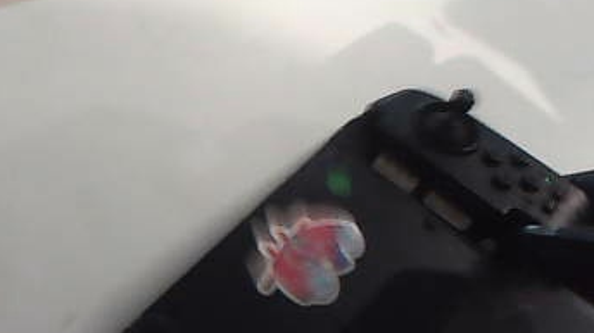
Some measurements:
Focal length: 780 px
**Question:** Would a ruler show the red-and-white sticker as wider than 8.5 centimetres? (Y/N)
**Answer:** N.

